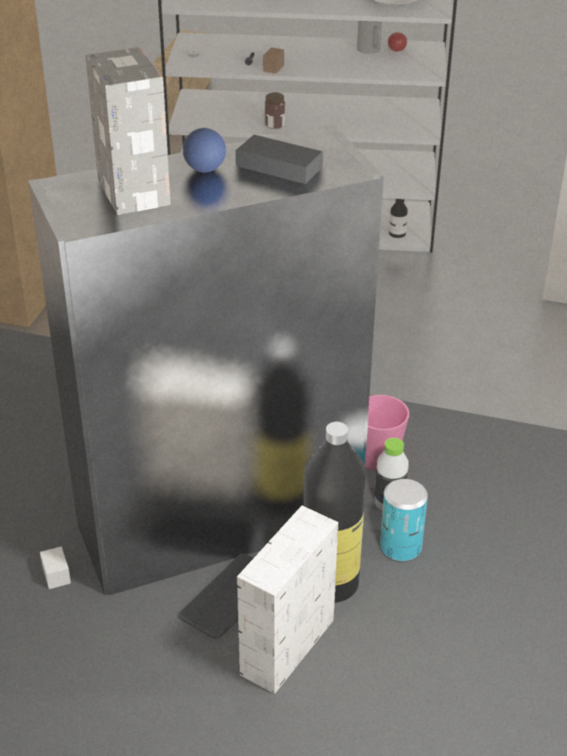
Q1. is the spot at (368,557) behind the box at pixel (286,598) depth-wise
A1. yes

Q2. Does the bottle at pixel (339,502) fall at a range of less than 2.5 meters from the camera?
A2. yes

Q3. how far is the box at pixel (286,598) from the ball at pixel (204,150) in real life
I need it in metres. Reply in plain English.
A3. The real-world distance between the ball at pixel (204,150) and the box at pixel (286,598) is approximately 0.60 meters.

